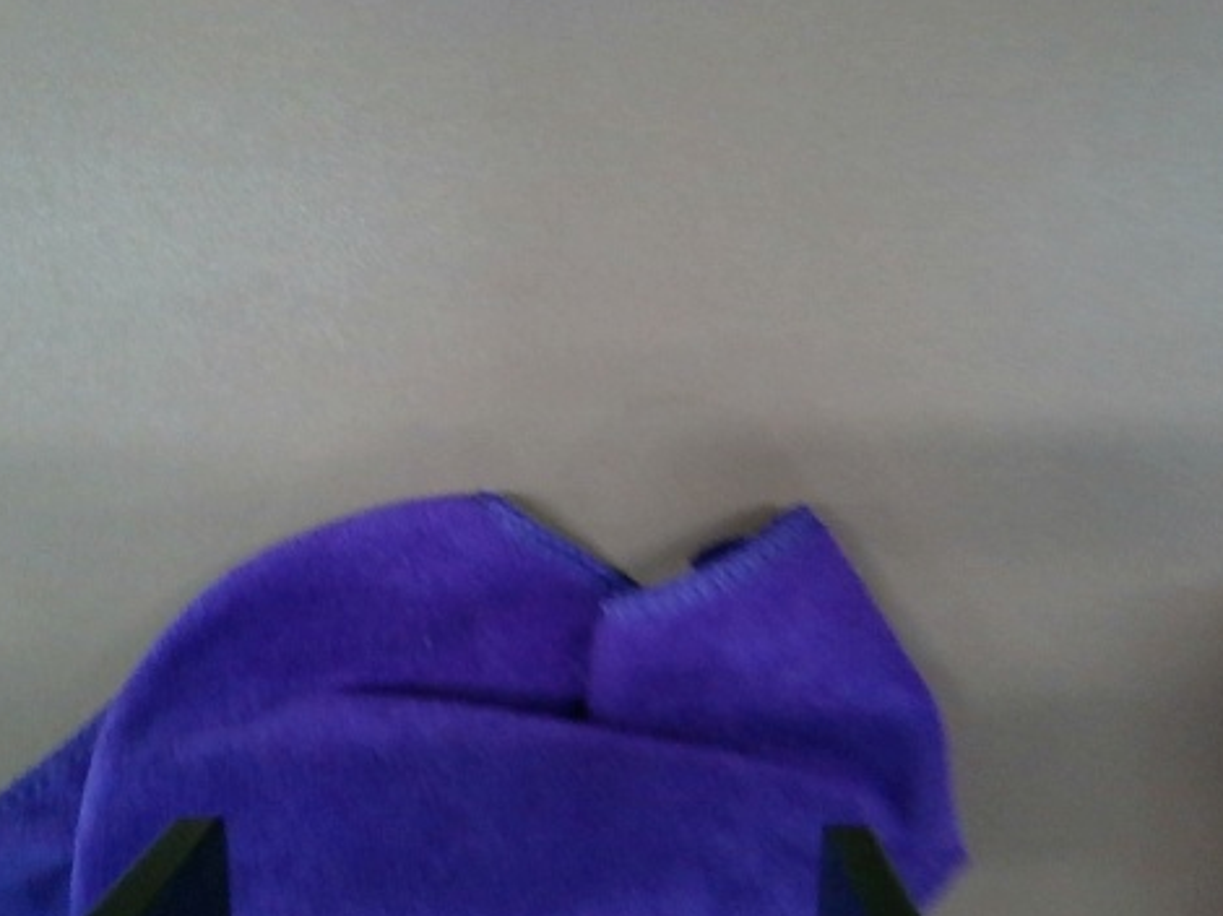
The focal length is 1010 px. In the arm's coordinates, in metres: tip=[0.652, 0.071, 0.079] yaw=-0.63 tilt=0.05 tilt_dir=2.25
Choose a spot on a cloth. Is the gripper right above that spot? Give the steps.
Cloth: pixel (526, 787)
Where the gripper would land: (560, 721)
Gap right in the picture ≈ -0.007 m
Gap up in the picture ≈ -0.013 m
Picture right, in the arm's axes = (cos(yaw), sin(yaw)) = (cos(-0.63), sin(-0.63)) = (0.808, -0.589)
Picture up, in the arm's axes = (-sin(yaw), cos(yaw)) = (0.589, 0.808)
Move = gap right × picture right + gap up × picture up = -0.007 × (0.808, -0.589) + (-0.013) × (0.589, 0.808) = (-0.013, -0.006) m
Target = tip + move = (0.652, 0.071) + (-0.013, -0.006) = (0.639, 0.065) m
Distance to move = √((-0.013)² + (-0.006)²) = 0.014 m
Lined up (within 0.02 m)? 0.014 < 0.02, so yes
